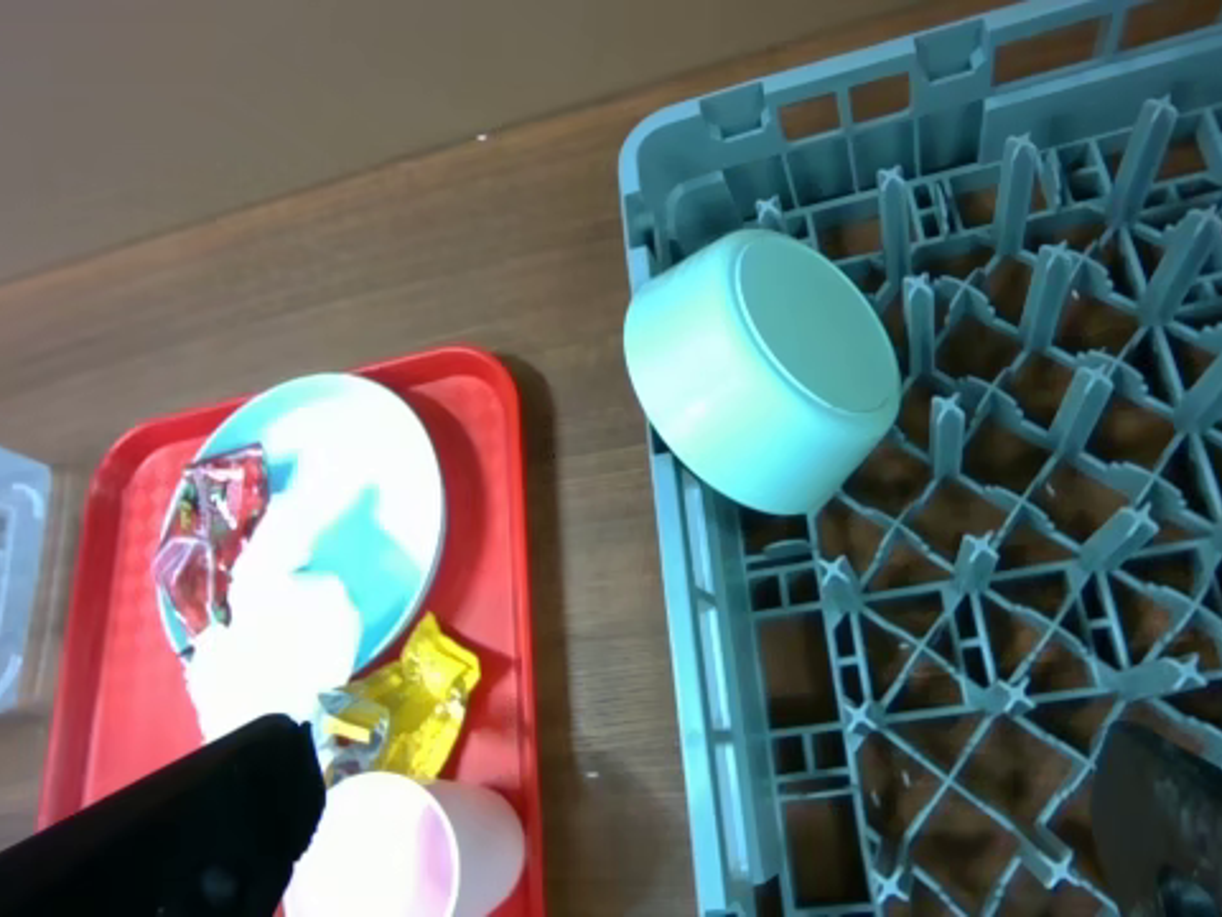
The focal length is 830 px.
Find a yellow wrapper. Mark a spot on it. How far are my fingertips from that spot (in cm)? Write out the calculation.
Where the fingertips would meet: pixel (695, 759), depth ≈ 9.5 cm
Yellow wrapper: pixel (418, 686), depth ≈ 41.2 cm
Forward = object depth − fingertip depth = 41.2 − 9.5 = 31.7 cm
Right of the fingertips ≈ -13.9 cm
Down from the fingertips ≈ 8.0 cm
Distance = √(forward² + right² + down²) = √(31.7² + (-13.9)² + 8.0²) = 35.5 cm
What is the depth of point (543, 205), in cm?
50.6
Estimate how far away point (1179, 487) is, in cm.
35.0
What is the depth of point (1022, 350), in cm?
38.3
